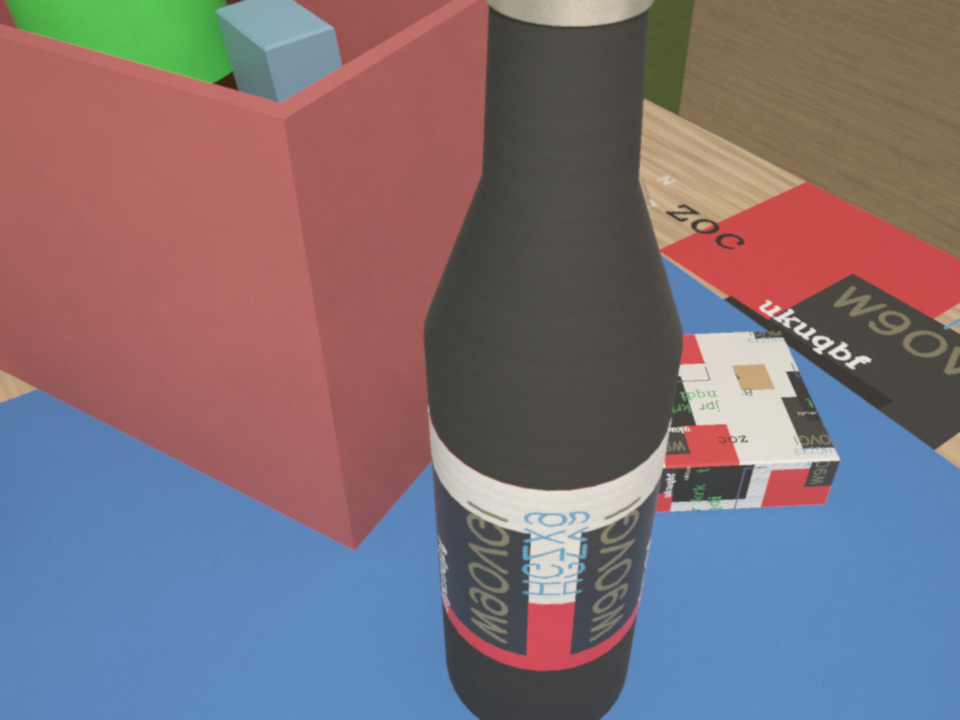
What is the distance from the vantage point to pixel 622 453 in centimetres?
20.4

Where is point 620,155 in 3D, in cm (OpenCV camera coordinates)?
(2.6, -3.8, 17.2)

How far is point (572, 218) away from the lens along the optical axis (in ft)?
0.577

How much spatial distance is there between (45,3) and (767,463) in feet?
1.029

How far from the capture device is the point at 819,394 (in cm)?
39.6

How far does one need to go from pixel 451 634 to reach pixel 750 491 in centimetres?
13.3

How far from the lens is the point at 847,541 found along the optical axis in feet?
1.104

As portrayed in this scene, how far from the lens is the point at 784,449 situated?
0.336 metres

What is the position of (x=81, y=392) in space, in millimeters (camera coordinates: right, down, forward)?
(-166, 14, 383)

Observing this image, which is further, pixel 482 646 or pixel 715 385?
pixel 715 385

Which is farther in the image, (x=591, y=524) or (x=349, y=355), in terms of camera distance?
(x=349, y=355)

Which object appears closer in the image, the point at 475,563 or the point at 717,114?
the point at 475,563

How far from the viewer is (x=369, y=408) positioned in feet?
1.019

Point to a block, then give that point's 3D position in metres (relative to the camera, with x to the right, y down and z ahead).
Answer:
[277,47], at (-0.074, -0.114, 0.337)

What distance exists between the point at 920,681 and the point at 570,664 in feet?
0.406

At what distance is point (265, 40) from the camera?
0.339m

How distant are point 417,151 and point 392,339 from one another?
0.208 ft

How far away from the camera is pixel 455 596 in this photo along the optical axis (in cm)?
25.4
